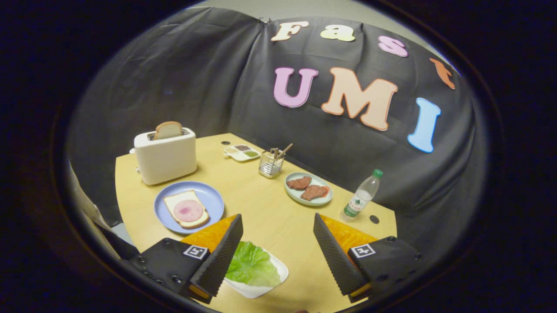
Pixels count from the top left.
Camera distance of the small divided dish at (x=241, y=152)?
It's 0.717 meters away.

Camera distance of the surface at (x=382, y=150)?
It's 0.577 meters away.

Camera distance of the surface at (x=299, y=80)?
It's 0.727 meters away.

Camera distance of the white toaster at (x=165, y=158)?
It's 0.341 meters away.

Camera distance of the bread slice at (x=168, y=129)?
It's 0.336 meters away.

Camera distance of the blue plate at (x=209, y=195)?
It's 0.389 meters away.

